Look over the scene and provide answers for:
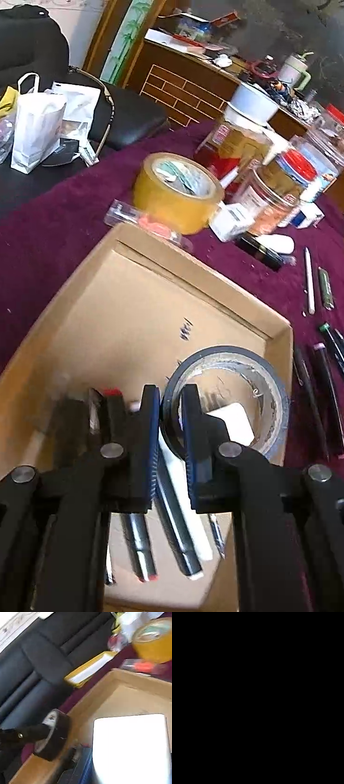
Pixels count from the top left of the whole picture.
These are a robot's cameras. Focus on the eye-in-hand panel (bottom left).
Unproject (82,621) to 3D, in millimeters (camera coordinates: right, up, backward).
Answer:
(-40, 497, -1209)

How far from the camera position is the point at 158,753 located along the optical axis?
97mm

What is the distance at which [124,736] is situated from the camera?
11.0 cm

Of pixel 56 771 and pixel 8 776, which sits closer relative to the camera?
pixel 56 771

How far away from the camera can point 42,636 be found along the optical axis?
1.172m

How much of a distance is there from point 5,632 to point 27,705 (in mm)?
562

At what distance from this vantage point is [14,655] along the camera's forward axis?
1.149m

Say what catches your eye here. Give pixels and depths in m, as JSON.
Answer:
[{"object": "white plug block", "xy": [131, 738], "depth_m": 0.108}]

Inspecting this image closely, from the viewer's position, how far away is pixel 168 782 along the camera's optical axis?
87 millimetres

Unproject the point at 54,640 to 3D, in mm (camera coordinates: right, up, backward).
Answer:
(-208, 352, -1182)

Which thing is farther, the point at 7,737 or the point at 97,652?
the point at 97,652

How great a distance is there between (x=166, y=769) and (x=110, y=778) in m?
0.030

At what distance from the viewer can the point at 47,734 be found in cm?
22.4

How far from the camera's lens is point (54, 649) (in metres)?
1.182

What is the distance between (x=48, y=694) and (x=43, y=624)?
444 mm

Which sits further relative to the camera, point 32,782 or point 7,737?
point 32,782

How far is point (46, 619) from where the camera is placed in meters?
1.185

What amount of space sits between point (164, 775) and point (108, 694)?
0.298 meters
